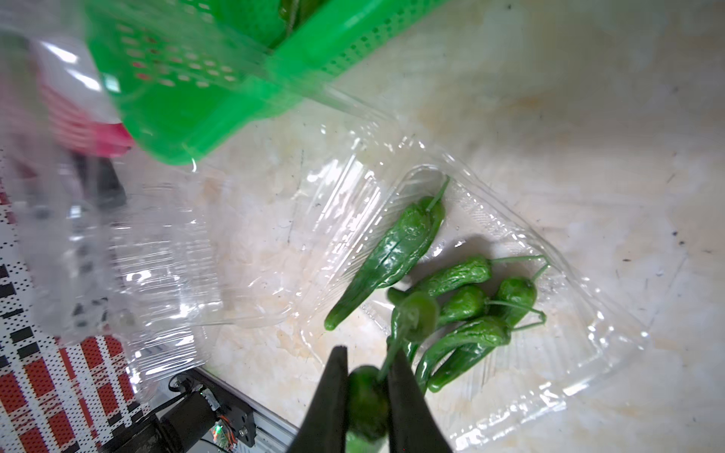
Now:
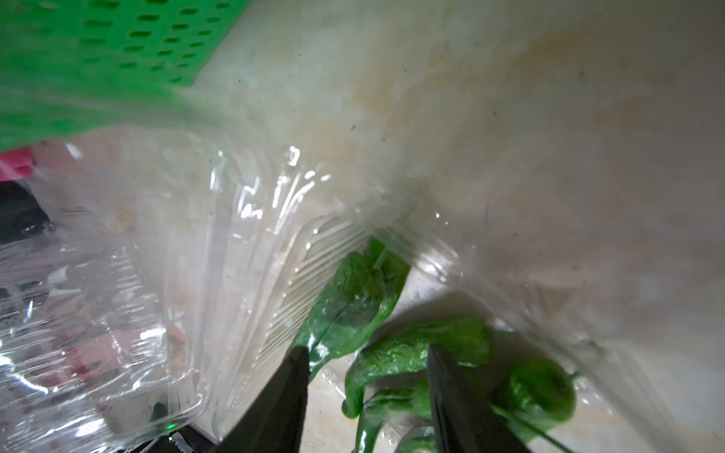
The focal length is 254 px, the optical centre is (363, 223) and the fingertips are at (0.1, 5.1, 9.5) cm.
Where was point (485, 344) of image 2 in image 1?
[487, 268]
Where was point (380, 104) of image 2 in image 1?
[431, 122]
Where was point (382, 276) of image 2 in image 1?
[429, 216]
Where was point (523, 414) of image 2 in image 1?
[507, 303]
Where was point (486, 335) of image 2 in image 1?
[488, 263]
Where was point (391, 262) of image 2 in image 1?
[435, 208]
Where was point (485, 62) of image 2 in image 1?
[493, 105]
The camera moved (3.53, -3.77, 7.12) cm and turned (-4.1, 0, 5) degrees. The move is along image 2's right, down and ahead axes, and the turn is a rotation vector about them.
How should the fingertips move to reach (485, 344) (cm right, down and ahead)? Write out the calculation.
In image 1: (487, 268)
Lens distortion: small
Corrected for the turn = (487, 268) rotated by (4.1, 0, -5) degrees = (489, 239)
Disparity in y = 239 - 344 = -105 px
Pixels from centre = 239 - 223 = 16 px
Depth = (focal length * move down - pixels from centre * move ahead) / disparity = (254 * (-3.77) - 16 * 7.12) / (-105) = (-957.58 - 113.92) / (-105) = -1071.5 / (-105) = 10.2 cm
Right of the camera ≈ 4.9 cm
Down from the camera ≈ 4.5 cm
From the fingertips = (right, down, depth) - fingertips = (4.9, 4.5, 10.2) - (0.1, 5.1, 9.5) = (4.8, -0.6, 0.7) cm
Between the fingers? maybe
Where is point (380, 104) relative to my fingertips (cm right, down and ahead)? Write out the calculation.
In image 1: (431, 122)
Lens distortion: small
Corrected for the turn = (431, 122) rotated by (4.1, 0, -5) degrees = (423, 94)
Disparity in x = 423 - 380 = 43 px
Pixels from centre = 423 - 363 = 60 px
Depth = (focal length * move right - pixels from centre * move ahead) / disparity = (254 * 3.53 - 60 * 7.12) / 43 = (896.62 - 427.2) / 43 = 469.42 / 43 = 10.9 cm
Right of the camera ≈ 0.7 cm
Down from the camera ≈ -4.8 cm
From the fingertips = (right, down, depth) - fingertips = (0.7, -4.8, 10.9) - (0.1, 5.1, 9.5) = (0.6, -9.9, 1.4) cm
Between the fingers? no
